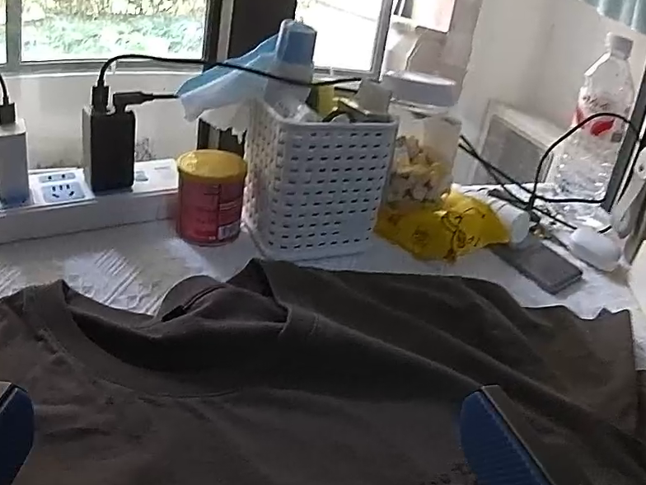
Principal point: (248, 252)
> Locate the power strip in 3D relative to the camera. Output x, y, z in cm, where the axes are x right, y up, z backward.
(-13.5, 3.5, -39.1)
